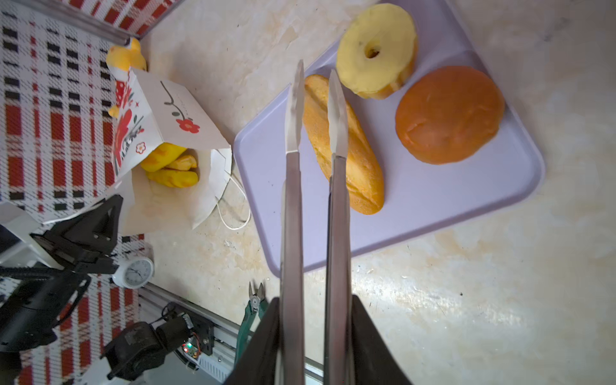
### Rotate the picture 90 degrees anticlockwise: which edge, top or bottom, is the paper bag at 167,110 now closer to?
bottom

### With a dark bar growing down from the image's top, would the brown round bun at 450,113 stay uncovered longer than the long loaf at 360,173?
no

